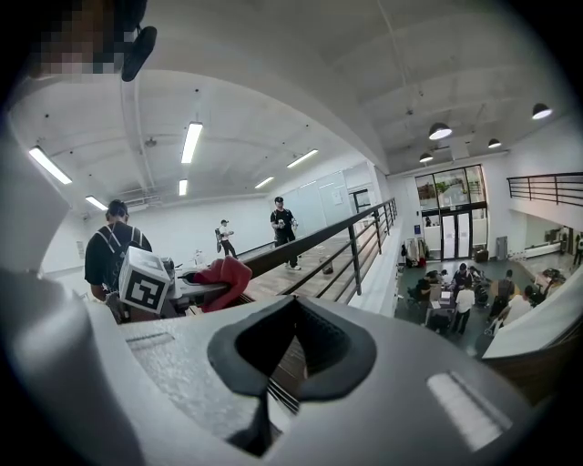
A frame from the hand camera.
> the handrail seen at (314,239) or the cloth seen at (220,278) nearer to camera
the cloth
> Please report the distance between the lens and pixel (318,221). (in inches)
209.5 in
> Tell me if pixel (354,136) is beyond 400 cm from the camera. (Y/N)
N
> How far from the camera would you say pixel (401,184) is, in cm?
536.6 cm
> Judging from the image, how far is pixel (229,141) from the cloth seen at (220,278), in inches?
164.5 in
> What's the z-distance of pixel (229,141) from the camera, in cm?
316.7 cm
